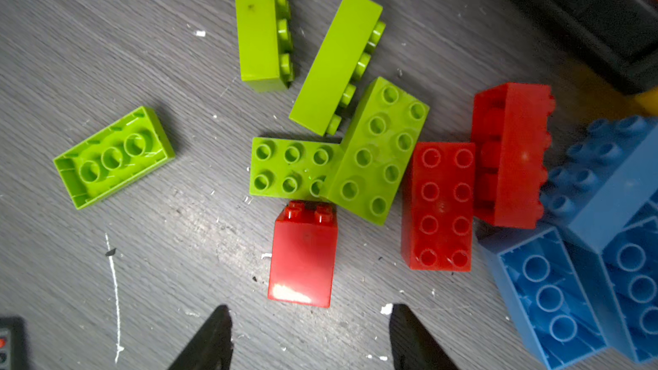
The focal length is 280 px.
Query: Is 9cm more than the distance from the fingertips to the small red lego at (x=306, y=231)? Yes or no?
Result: Yes.
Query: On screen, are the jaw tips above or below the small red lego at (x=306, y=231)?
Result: Below.
